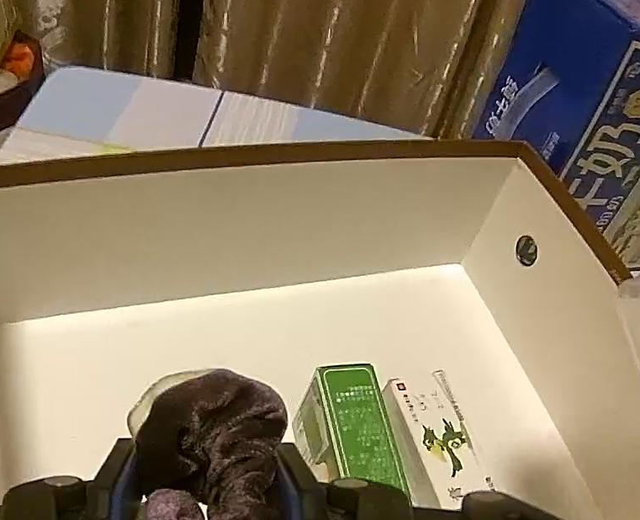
I want to know how far pixel (573, 423) is from the open brown box at (192, 215).
Answer: roughly 0.270 m
I want to know how far the dark purple velvet scrunchie at (213, 476) is from pixel (452, 241).
Answer: roughly 0.344 m
I want to know how far the green carton at (356, 426) is from the white carton at (448, 434).
Answer: roughly 0.074 m
I want to know how far pixel (117, 293) is from pixel (284, 214).
Answer: roughly 0.108 m
